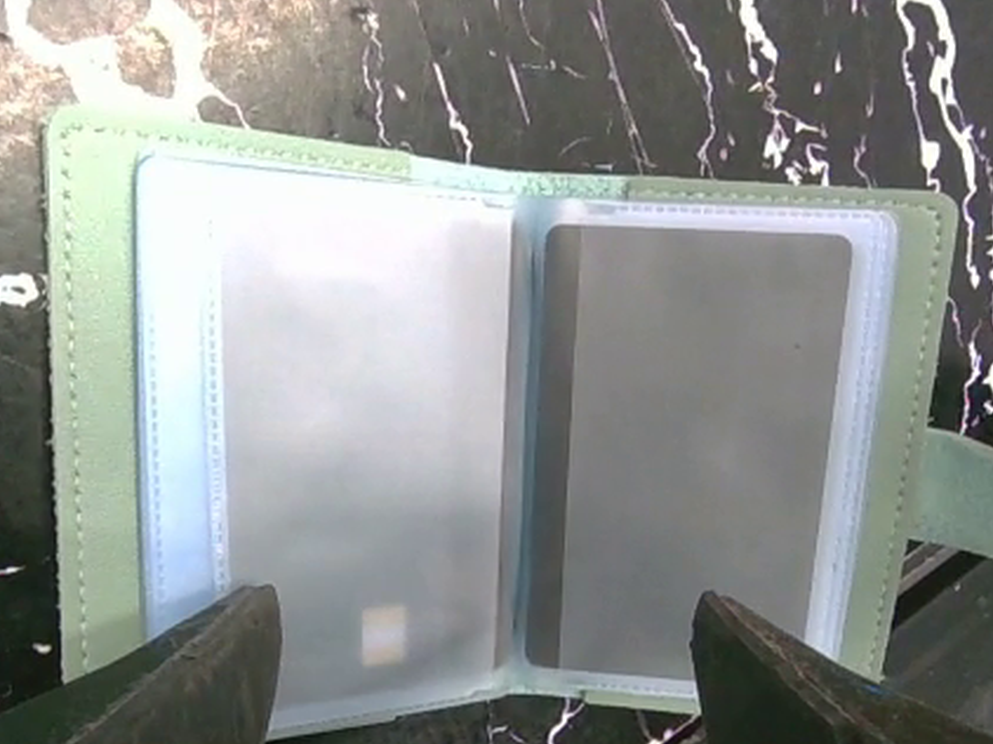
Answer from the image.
To reach the grey credit card seen at (688,342), the hand has to go right.
The distance from the fingertips to the card holder seen at (495,413) is 4 centimetres.
The forward distance from the fingertips along the gripper's axis to the grey credit card seen at (688,342) is 5 centimetres.
